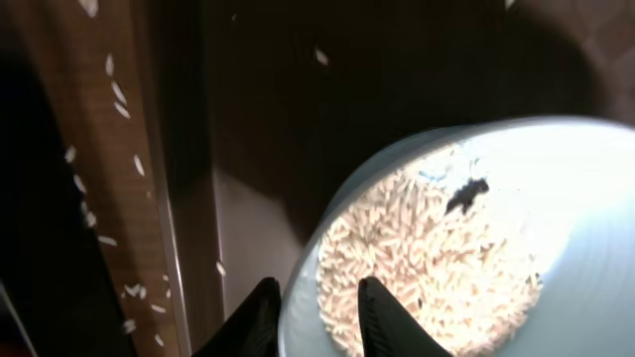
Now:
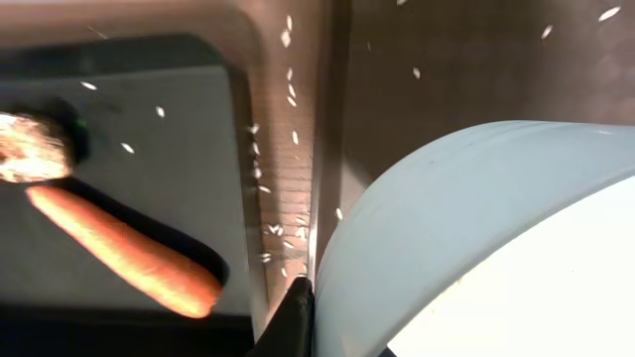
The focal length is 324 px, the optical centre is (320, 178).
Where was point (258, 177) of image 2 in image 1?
[93, 225]
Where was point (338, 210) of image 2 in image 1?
[219, 265]
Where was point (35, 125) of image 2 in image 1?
out of view
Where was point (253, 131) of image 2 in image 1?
[69, 159]
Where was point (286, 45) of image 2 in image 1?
[93, 15]
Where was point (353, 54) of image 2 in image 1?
[210, 33]
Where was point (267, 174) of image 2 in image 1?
[107, 219]
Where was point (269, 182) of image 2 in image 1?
[113, 232]
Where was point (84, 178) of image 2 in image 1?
out of view
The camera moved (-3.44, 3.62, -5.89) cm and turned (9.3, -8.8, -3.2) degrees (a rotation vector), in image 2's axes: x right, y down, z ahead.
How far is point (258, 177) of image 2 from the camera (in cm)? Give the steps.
In image 1: (93, 225)
Lens distortion: small
With the camera's turn undone = (93, 225) rotated by (-9.3, 8.8, 3.2) degrees = (151, 263)
Disparity in x = 151 − 258 = -107 px
Pixels from centre = 151 − 320 = -169 px
Depth = (focal length × move right − pixels from centre × move ahead) / disparity = (324 × (-3.44) − (-169) × (-5.89)) / (-107) = (-1114.56 − 995.41) / (-107) = -2109.97 / (-107) = 19.7 cm
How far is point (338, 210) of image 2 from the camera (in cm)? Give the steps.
In image 1: (219, 265)
Lens distortion: small
With the camera's turn undone = (219, 265) rotated by (-9.3, 8.8, 3.2) degrees = (261, 315)
Disparity in y = 315 − 210 = 105 px
Pixels from centre = 315 − 178 = 137 px
Depth = (focal length × move down − pixels from centre × move ahead) / disparity = (324 × 3.62 − 137 × (-5.89)) / 105 = (1172.88 − (-806.93)) / 105 = 1979.81 / 105 = 18.9 cm
